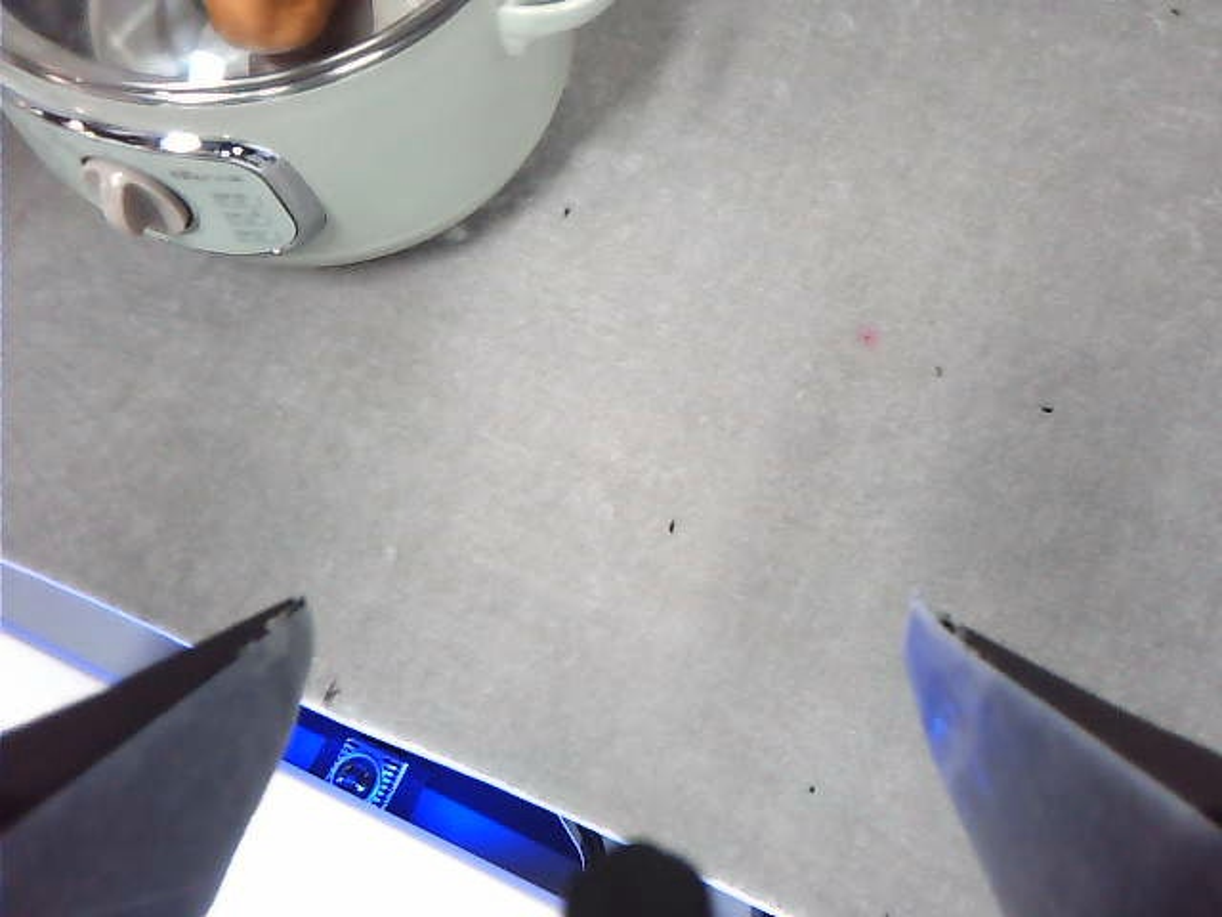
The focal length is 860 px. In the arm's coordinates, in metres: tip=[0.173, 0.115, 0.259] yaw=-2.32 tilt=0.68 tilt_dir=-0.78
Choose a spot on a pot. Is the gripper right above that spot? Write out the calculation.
Pot: pixel (337, 151)
Spot straight below the gripper: (603, 688)
Offset right in the image ~ -0.103 m
Offset up in the image ~ 0.186 m
Image right, in the arm's axes = (cos(yaw), sin(yaw)) = (cos(-2.32), sin(-2.32)) = (-0.681, -0.732)
Image up, in the arm's axes = (-sin(yaw), cos(yaw)) = (0.732, -0.681)
Move = offset right * image right + offset up * image up = -0.103 * (-0.681, -0.732) + 0.186 * (0.732, -0.681) = (0.206, -0.051) m
Target = tip + move = (0.173, 0.115) + (0.206, -0.051) = (0.379, 0.064) m
Length of the move = sqrt(0.206**2 + (-0.051)**2) = 0.212 m
Lined up (within 0.02 m)? 0.212 >= 0.02, so no
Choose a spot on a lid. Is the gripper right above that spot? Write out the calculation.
Lid: pixel (128, 48)
Spot straight below the gripper: (603, 688)
Offset right in the image ~ -0.191 m
Offset up in the image ~ 0.236 m
Image right, in the arm's axes = (cos(yaw), sin(yaw)) = (cos(-2.32), sin(-2.32)) = (-0.681, -0.732)
Image up, in the arm's axes = (-sin(yaw), cos(yaw)) = (0.732, -0.681)
Move = offset right * image right + offset up * image up = -0.191 * (-0.681, -0.732) + 0.236 * (0.732, -0.681) = (0.303, -0.021) m
Target = tip + move = (0.173, 0.115) + (0.303, -0.021) = (0.476, 0.094) m
Length of the move = sqrt(0.303**2 + (-0.021)**2) = 0.304 m
Lined up (within 0.02 m)? 0.304 >= 0.02, so no
